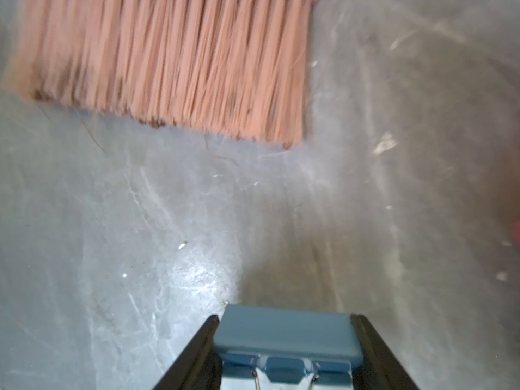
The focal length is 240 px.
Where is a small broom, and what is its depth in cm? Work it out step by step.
Location: (187, 53)
Edges: (18, 31), (305, 63)
Apparent size = sqrt((305 - 18)^2 + (63 - 31)^2) = 289 px
Real size: about 11.8 cm
Distance from the camera = focal length * real size / apparent size = 240 * 11.8 / 289 = 9.8 cm
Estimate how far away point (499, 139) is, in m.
0.11
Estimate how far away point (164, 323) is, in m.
0.11
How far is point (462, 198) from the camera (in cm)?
11.1
